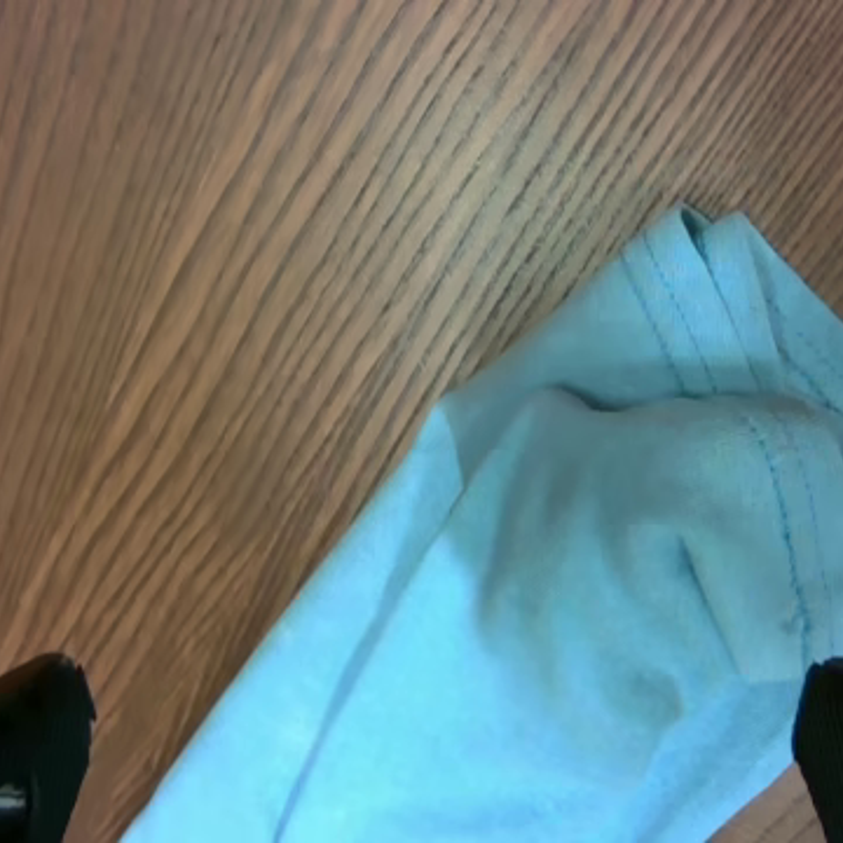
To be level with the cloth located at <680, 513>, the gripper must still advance 2.6 in.
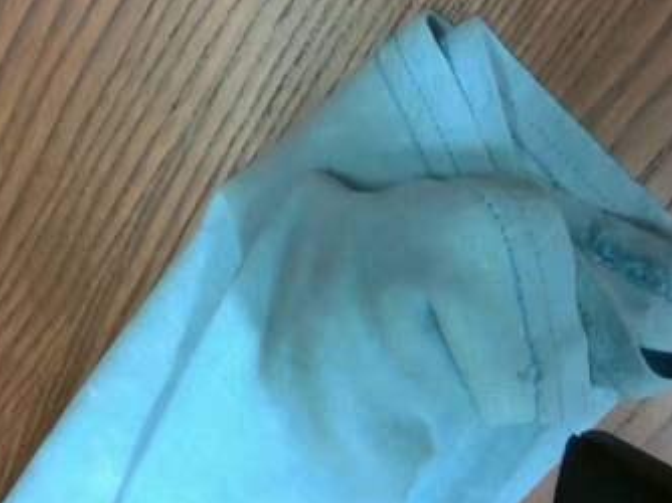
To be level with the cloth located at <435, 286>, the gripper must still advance 2.6 in.
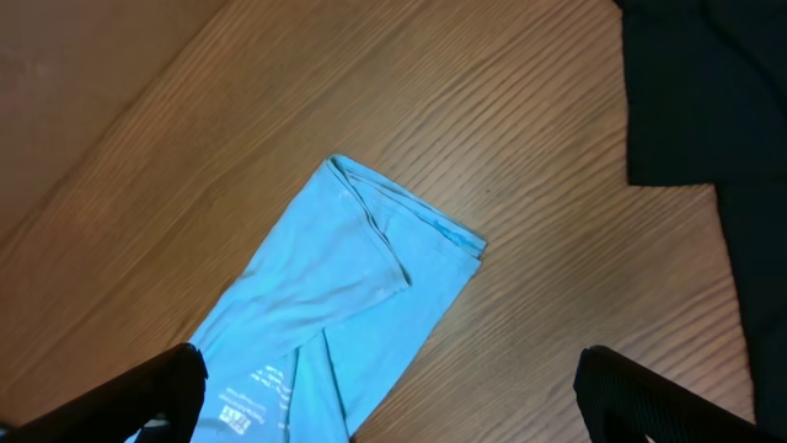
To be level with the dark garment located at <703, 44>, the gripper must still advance 11.5 in.
